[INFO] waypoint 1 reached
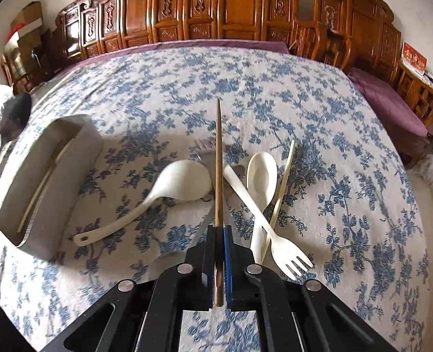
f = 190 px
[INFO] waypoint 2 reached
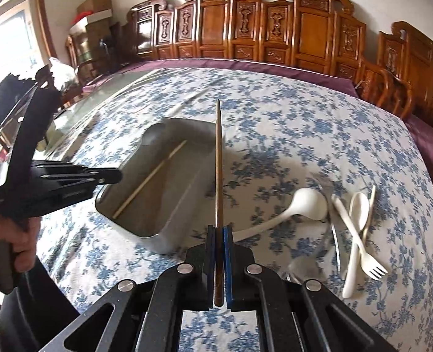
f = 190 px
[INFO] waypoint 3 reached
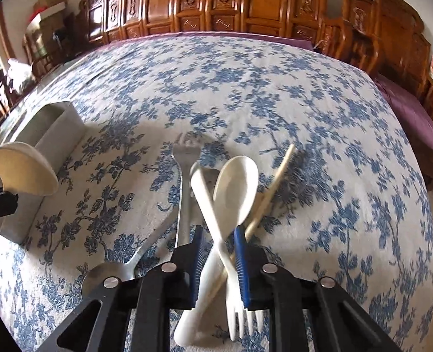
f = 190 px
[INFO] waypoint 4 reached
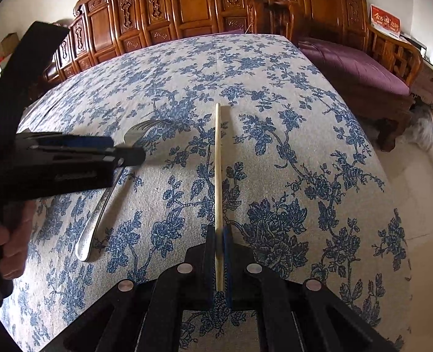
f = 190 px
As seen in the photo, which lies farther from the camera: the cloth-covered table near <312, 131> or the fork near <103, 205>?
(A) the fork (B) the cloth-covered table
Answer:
(B) the cloth-covered table
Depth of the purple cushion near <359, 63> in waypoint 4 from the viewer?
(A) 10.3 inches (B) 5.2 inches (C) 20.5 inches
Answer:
(C) 20.5 inches
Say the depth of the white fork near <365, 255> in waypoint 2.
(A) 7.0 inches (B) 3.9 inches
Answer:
(A) 7.0 inches
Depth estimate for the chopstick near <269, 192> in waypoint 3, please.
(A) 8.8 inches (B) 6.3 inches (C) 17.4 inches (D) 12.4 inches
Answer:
(B) 6.3 inches
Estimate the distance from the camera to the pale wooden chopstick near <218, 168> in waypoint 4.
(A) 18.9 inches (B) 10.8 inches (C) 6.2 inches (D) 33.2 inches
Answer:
(C) 6.2 inches
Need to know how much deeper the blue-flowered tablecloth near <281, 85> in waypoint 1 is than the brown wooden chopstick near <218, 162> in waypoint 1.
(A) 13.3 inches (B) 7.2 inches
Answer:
(B) 7.2 inches
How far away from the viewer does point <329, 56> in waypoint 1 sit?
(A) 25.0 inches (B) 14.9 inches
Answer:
(A) 25.0 inches
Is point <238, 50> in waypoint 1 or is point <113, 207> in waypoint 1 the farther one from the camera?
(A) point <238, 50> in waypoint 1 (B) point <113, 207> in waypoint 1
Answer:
(A) point <238, 50> in waypoint 1
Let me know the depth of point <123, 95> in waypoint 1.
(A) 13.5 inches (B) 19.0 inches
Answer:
(A) 13.5 inches
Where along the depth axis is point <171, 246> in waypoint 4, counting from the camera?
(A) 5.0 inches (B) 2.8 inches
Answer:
(A) 5.0 inches
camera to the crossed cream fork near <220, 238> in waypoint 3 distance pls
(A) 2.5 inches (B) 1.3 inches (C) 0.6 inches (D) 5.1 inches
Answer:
(D) 5.1 inches
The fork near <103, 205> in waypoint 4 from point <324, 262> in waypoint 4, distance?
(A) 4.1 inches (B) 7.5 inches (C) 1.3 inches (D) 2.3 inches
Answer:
(B) 7.5 inches
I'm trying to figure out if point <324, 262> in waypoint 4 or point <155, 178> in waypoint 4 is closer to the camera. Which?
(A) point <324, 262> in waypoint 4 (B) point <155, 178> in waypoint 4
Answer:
(A) point <324, 262> in waypoint 4
